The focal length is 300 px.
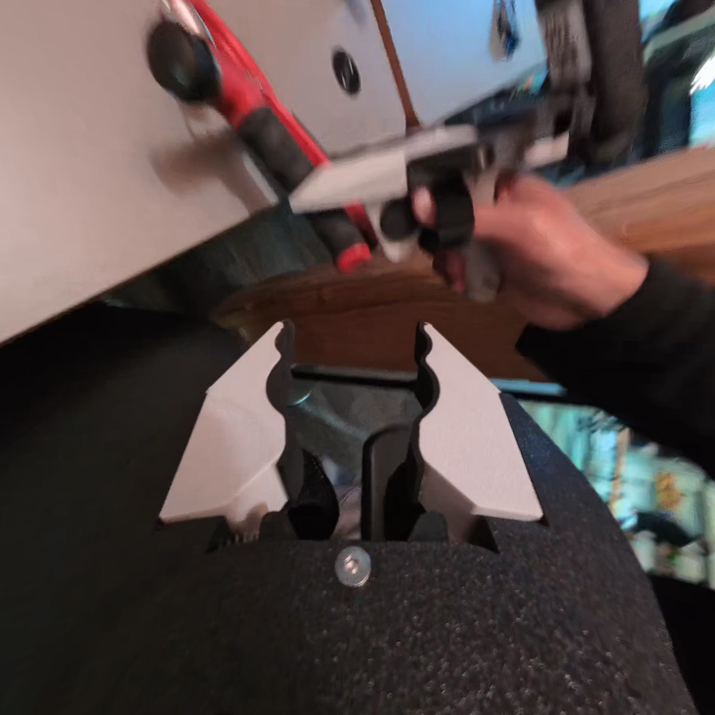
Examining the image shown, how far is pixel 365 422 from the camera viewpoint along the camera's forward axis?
143.6 centimetres

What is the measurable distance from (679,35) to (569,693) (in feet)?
6.19

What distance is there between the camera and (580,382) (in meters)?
0.23

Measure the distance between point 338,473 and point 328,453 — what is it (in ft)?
0.37

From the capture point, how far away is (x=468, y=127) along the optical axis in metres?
0.16

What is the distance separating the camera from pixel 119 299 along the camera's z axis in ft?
2.47

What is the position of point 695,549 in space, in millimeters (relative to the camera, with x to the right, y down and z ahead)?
(3804, 2168, 3381)

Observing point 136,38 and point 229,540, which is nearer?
point 229,540

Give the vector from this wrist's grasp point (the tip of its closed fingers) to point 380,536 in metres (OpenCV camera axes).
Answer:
(0.019, 0.158, 0.088)

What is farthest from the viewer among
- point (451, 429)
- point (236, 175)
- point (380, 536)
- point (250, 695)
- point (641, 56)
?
point (380, 536)

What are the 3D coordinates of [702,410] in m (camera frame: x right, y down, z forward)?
(0.208, 0.032, 0.181)

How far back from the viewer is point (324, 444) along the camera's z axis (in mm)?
1262

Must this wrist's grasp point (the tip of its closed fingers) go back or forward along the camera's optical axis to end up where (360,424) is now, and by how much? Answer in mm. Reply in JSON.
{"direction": "forward", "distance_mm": 1264}

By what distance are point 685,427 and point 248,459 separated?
263mm

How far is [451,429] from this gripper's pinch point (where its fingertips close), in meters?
0.08

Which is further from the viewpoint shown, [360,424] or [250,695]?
[360,424]

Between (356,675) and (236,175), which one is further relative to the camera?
(236,175)

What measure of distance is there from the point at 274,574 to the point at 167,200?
20.0 centimetres

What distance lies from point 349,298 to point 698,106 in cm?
142.9

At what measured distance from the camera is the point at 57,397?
0.29 meters

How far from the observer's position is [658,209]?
230mm

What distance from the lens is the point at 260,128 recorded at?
156 mm

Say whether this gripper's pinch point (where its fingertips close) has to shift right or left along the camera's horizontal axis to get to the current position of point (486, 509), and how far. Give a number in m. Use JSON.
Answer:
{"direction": "right", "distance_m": 0.027}

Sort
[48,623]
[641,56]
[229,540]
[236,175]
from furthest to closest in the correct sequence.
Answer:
[48,623]
[236,175]
[641,56]
[229,540]

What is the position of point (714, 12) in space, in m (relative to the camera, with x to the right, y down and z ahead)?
(1.053, -1.020, 0.886)

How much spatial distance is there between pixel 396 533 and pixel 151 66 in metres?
0.31

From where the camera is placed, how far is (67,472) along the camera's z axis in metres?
0.29
